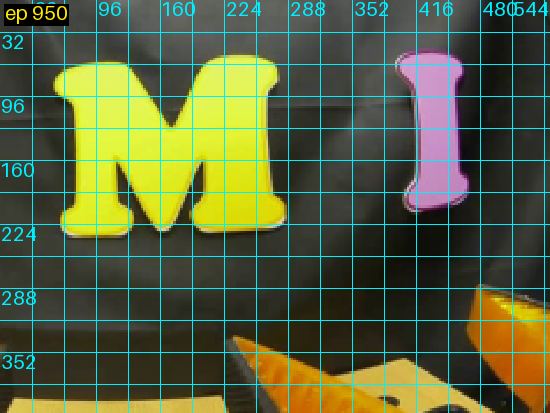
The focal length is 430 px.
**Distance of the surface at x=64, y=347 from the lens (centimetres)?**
Its depth is about 53.5 cm.

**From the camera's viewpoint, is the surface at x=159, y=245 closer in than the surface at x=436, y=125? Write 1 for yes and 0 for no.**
1

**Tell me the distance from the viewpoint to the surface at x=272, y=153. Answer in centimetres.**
It's about 60.8 cm away.

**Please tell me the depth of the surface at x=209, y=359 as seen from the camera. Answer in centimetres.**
61.3 cm, roughly.

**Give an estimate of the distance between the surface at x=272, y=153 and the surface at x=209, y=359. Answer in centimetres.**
Looks like 35.8 cm.

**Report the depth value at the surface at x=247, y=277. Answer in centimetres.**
60.9 cm.

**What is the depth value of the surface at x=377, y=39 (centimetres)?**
64.9 cm.

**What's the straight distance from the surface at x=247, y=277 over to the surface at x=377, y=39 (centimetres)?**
My estimate is 47.3 cm.

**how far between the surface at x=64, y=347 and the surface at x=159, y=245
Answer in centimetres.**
22.3 cm

